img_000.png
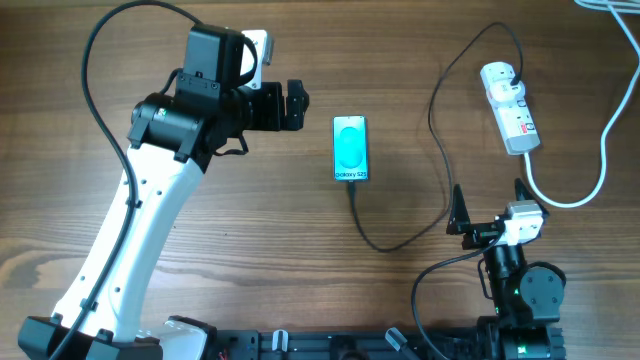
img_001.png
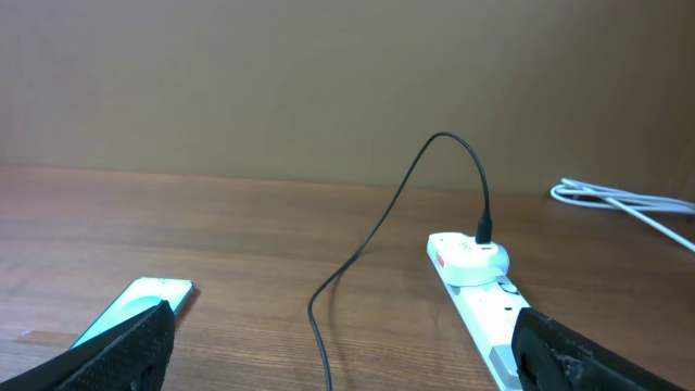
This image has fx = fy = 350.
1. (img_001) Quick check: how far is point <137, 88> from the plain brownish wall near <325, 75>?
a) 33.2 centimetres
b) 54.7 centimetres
a
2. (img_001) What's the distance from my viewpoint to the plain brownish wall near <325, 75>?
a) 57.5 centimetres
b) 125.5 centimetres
a
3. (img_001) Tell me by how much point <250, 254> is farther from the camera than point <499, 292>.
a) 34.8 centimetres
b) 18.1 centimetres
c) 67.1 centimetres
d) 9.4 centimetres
d
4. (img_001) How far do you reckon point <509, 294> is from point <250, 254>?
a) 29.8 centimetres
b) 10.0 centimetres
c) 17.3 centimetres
a
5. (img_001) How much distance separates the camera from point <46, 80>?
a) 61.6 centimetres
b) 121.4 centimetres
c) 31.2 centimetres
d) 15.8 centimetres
a
